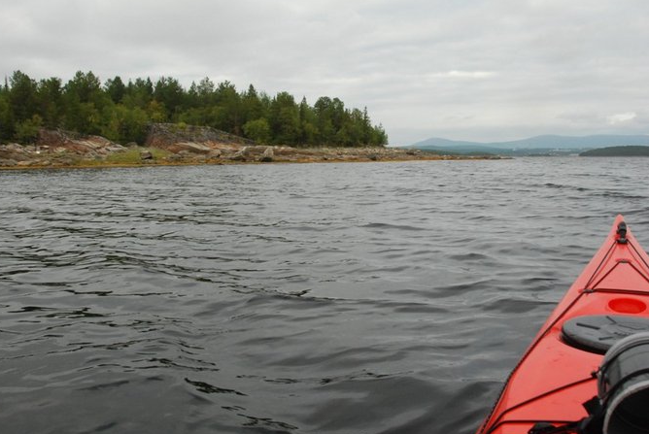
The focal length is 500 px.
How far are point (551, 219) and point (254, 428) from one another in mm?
12045

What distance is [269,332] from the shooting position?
547 centimetres

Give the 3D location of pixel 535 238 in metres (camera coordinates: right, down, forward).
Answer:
(4.48, 0.46, 10.72)

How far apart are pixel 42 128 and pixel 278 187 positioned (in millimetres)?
52873

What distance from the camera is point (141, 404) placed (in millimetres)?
3933

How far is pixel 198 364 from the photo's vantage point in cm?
466

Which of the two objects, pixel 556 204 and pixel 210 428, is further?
pixel 556 204

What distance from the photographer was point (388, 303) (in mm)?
6426

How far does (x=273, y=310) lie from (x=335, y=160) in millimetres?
70231

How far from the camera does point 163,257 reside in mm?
9096

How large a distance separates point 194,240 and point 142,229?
223 cm

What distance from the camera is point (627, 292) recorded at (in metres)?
3.98

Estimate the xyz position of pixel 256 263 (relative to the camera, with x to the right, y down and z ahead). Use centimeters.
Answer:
(-118, 81, 867)

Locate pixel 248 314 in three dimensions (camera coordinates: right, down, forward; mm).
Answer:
(-931, 1184, 6056)

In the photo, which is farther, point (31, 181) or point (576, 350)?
point (31, 181)

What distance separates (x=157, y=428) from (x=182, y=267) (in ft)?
16.3

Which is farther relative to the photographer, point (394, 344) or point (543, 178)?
point (543, 178)

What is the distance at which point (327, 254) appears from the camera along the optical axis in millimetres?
9309

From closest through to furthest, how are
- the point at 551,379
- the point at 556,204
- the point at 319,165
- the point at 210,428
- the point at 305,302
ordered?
1. the point at 551,379
2. the point at 210,428
3. the point at 305,302
4. the point at 556,204
5. the point at 319,165

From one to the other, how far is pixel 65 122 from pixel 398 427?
7729cm

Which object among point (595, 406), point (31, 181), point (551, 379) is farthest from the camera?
point (31, 181)

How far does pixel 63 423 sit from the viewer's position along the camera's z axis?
3.60m

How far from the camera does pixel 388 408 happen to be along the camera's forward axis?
3.90 metres
